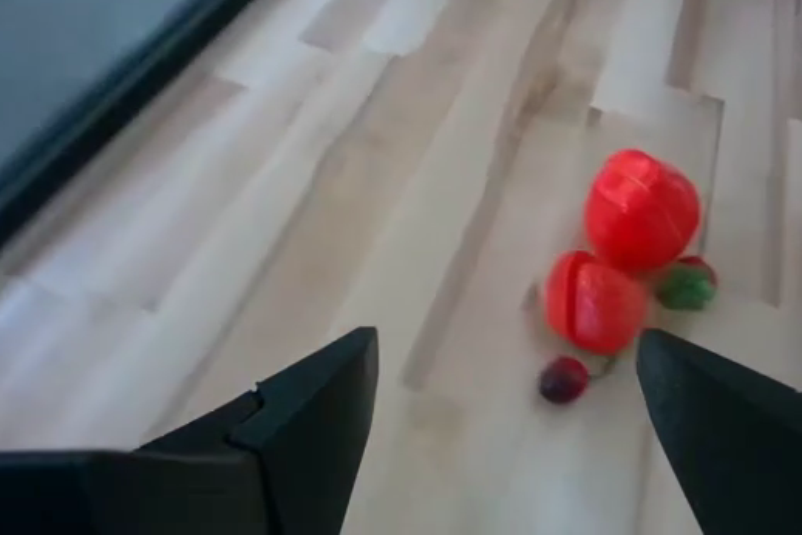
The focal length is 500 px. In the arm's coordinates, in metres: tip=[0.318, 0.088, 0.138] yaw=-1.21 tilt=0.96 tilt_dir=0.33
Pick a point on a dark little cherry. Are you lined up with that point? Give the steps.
Dark little cherry: pixel (564, 378)
Going straight down, the gripper lands at: (476, 480)
Error right in the picture: about 0.042 m
Error up in the picture: about 0.043 m
Picture right, in the arm's axes = (cos(yaw), sin(yaw)) = (cos(-1.21), sin(-1.21)) = (0.353, -0.936)
Picture up, in the arm's axes = (-sin(yaw), cos(yaw)) = (0.936, 0.353)
Move = error right * picture right + error up * picture up = 0.042 * (0.353, -0.936) + 0.043 * (0.936, 0.353) = (0.055, -0.024) m
New position = tip + move = (0.318, 0.088) + (0.055, -0.024) = (0.373, 0.064) m
Distance to move = sqrt(0.055^2 + (-0.024)^2) = 0.060 m
Lined up (within 0.02 m)? 0.060 >= 0.02, so no
